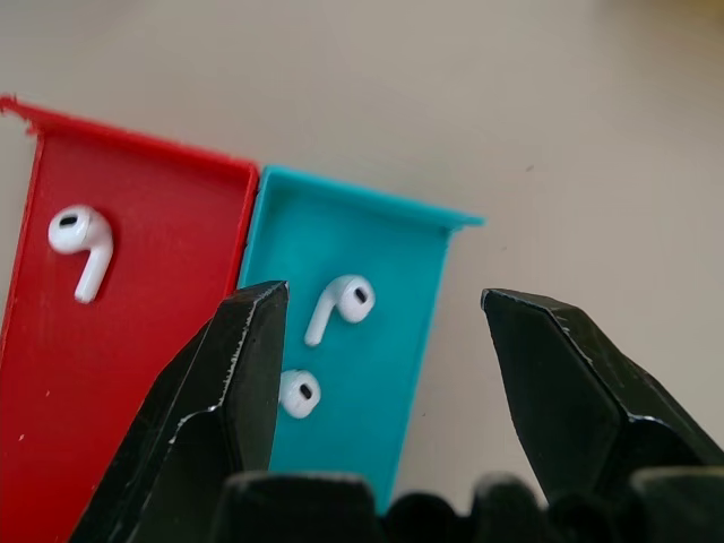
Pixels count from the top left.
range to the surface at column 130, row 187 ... 14.7 centimeters
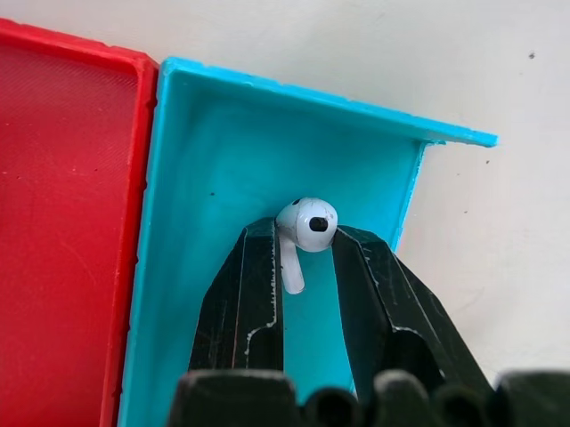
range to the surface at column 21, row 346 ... 10.1 centimeters
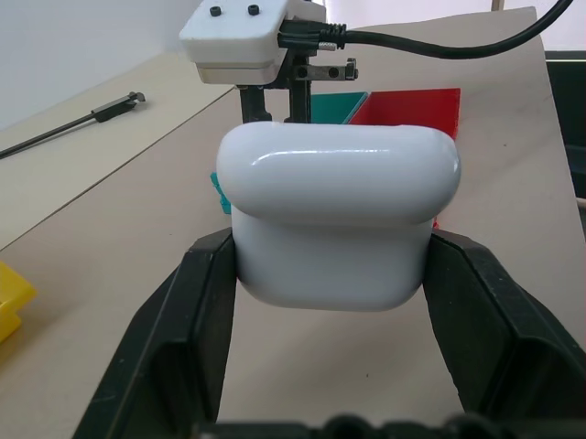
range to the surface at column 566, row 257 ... 17.0 centimeters
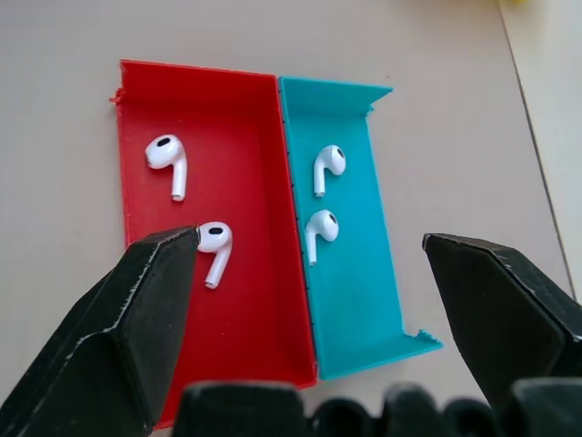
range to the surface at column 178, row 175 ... 17.4 centimeters
